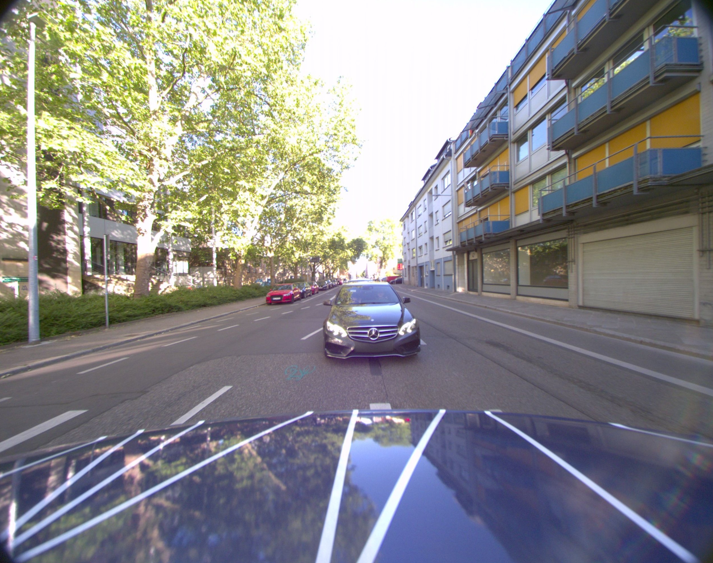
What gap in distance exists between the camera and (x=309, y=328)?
8.83 metres

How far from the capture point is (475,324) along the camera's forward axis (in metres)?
9.21

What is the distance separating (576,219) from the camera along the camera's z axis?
368 inches

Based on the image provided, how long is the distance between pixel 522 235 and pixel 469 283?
7681 millimetres

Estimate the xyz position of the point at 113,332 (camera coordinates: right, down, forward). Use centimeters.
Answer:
(-839, 176, 885)

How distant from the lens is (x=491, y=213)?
16746 millimetres

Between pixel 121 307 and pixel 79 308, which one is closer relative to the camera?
pixel 79 308

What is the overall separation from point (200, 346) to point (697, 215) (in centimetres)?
1342

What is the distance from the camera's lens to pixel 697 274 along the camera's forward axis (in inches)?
261

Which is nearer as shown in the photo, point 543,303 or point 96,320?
point 96,320

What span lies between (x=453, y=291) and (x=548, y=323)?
558 inches

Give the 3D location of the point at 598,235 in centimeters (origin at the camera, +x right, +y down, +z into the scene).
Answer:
(877, -167, 931)

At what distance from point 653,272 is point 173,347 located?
46.0 feet

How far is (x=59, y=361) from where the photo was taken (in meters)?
5.96

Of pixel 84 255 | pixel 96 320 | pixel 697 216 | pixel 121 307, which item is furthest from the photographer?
pixel 84 255

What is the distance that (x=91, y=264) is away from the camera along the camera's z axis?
668 inches

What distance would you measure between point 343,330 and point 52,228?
19.4 meters

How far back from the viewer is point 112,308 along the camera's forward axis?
9728 millimetres

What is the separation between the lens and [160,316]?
11.5 m

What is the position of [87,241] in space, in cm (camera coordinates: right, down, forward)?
(-1761, -259, 1678)

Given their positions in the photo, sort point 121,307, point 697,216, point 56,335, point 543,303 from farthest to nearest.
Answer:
point 543,303
point 121,307
point 56,335
point 697,216

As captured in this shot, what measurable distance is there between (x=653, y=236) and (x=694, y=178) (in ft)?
7.51

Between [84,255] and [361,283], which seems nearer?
[361,283]
